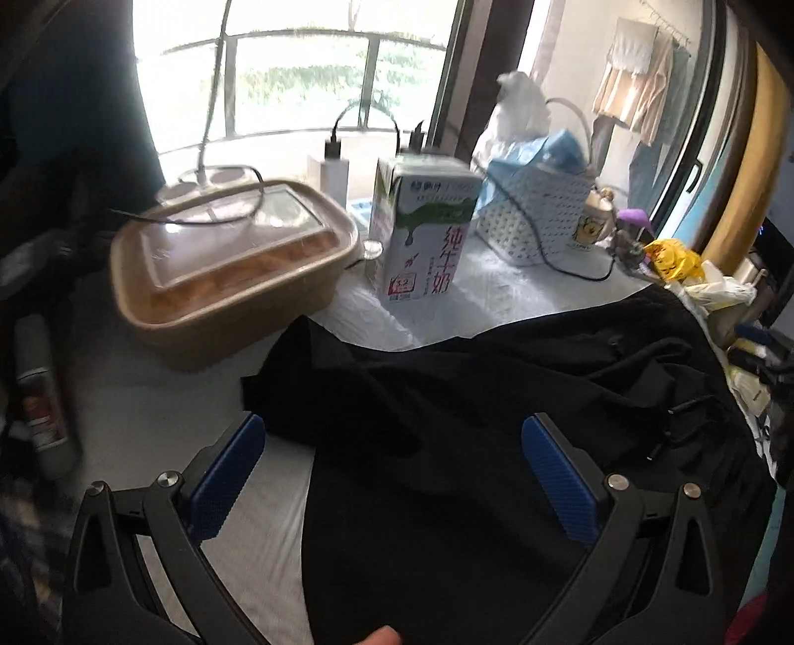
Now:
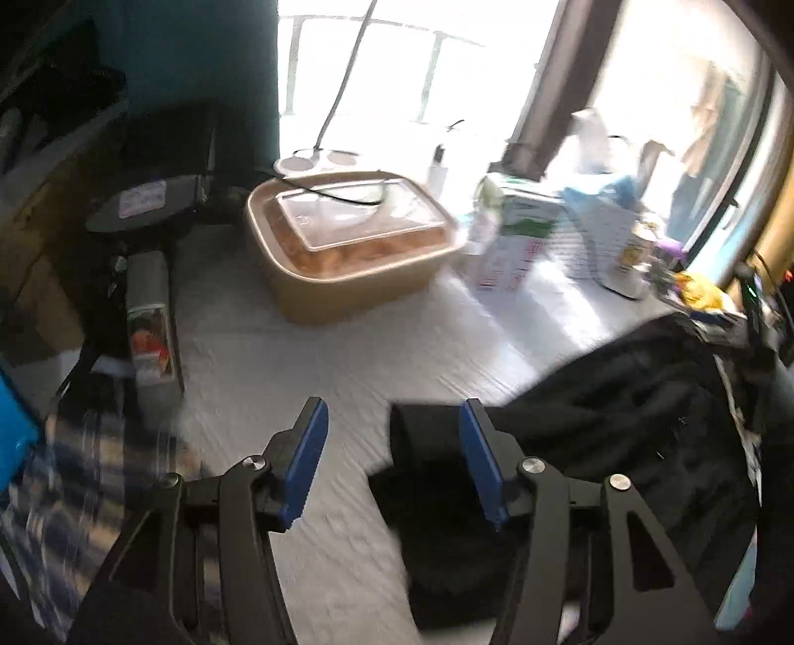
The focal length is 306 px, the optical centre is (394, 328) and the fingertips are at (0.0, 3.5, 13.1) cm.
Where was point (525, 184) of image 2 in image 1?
[435, 163]
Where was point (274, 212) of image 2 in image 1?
[138, 250]
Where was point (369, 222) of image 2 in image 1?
[238, 241]
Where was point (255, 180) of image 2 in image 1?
[117, 221]
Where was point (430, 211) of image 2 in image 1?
[317, 214]
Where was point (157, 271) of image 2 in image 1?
[37, 335]
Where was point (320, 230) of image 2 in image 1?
[178, 262]
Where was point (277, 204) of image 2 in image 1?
[140, 241]
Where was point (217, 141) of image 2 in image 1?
[86, 186]
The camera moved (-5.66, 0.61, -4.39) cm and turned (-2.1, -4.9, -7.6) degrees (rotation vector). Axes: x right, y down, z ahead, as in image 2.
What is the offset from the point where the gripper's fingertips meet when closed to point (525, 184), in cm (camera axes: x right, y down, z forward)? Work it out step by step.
Same point in image 1: (435, 163)
Lens distortion: too large to triangulate
Depth ≈ 23.9 cm
Right of the camera ≈ 12.1 cm
Down from the camera ≈ -13.2 cm
From the fingertips = (right, down, depth) − fingertips = (12.1, -13.2, 23.9) − (0.0, 3.5, 13.1) = (12.1, -16.7, 10.8) cm
Between the fingers? no
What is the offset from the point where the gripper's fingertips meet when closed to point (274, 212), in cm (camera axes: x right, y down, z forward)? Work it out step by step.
Same point in image 1: (138, 250)
Lens distortion: too large to triangulate
Depth ≈ 19.4 cm
Right of the camera ≈ -8.5 cm
Down from the camera ≈ -8.3 cm
From the fingertips = (right, down, depth) − fingertips = (-8.5, -8.3, 19.4) − (0.0, 3.5, 13.1) = (-8.5, -11.8, 6.3) cm
Between the fingers? no
